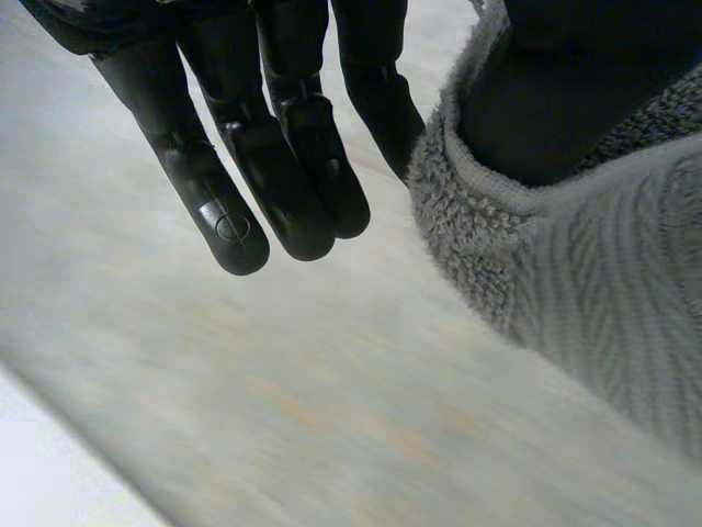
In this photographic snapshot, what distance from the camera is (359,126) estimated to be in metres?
0.63

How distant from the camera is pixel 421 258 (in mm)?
560

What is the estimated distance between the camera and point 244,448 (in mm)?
582

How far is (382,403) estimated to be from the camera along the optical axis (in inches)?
21.12

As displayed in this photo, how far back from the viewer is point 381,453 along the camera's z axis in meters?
0.52

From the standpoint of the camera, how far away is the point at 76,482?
2.154 feet

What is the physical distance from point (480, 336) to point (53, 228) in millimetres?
764

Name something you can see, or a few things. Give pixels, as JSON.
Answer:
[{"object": "towel", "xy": [592, 286]}]

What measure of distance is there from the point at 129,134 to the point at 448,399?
27.31 inches

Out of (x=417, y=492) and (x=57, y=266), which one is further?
(x=57, y=266)

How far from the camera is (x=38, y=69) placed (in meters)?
0.89

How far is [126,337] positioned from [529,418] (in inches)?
23.45

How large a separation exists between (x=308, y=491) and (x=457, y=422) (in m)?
0.21

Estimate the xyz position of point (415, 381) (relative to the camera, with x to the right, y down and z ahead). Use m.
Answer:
(0.078, 0.141, 0.530)

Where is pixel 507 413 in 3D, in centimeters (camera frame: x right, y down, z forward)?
(17.7, 16.7, 49.0)

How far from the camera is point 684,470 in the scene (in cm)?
43.0

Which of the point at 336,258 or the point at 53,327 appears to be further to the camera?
the point at 53,327

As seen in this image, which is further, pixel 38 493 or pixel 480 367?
pixel 38 493
